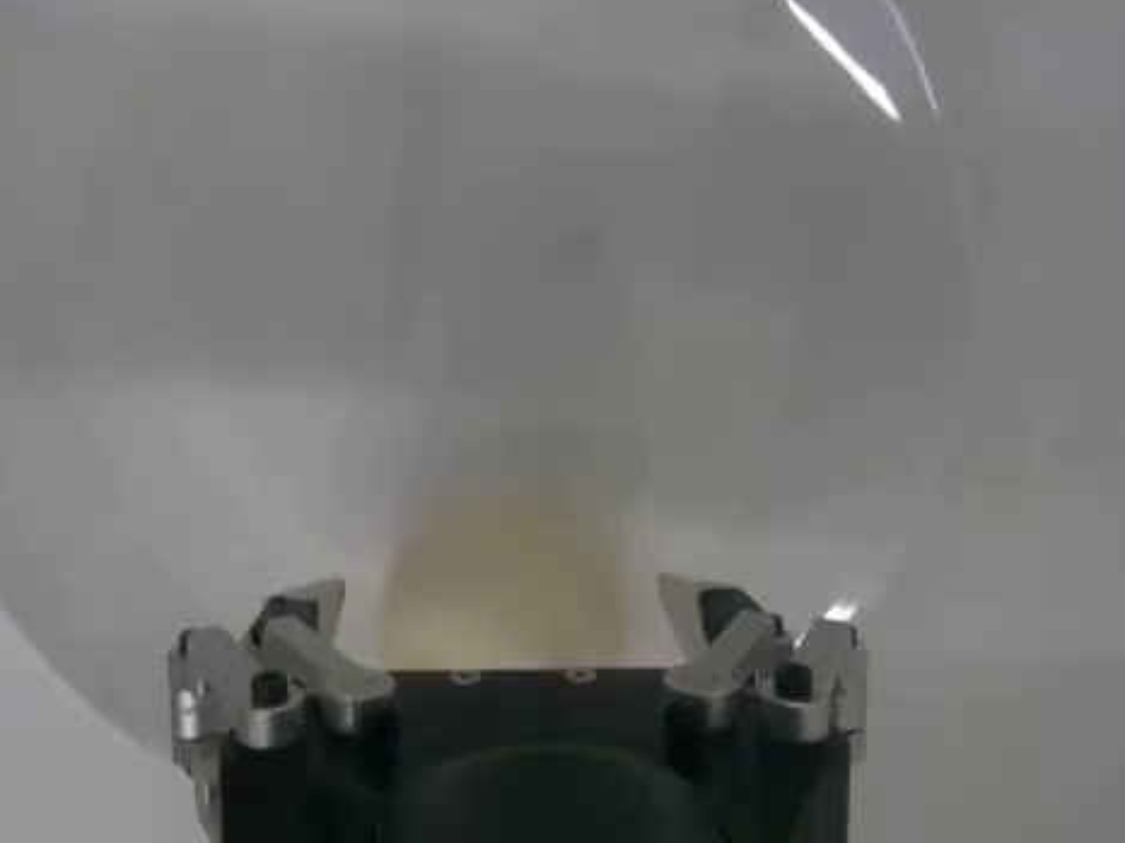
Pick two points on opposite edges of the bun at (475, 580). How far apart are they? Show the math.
Actual size ≈ 7.6 cm
Edge pixels: (387, 580), (621, 580)
Size in the image = 621 − 387 = 234 px
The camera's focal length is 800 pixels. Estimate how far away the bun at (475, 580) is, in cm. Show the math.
Distance from the camera = focal length × actual size / size in the image = 800 × 7.6 / 234 = 26.0 cm
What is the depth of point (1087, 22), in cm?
27.1
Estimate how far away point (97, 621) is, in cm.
23.6
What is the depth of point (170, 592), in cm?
23.9
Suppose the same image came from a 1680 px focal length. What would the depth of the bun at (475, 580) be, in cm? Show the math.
Distance from the camera = focal length × actual size / size in the image = 1680 × 7.6 / 234 = 54.6 cm
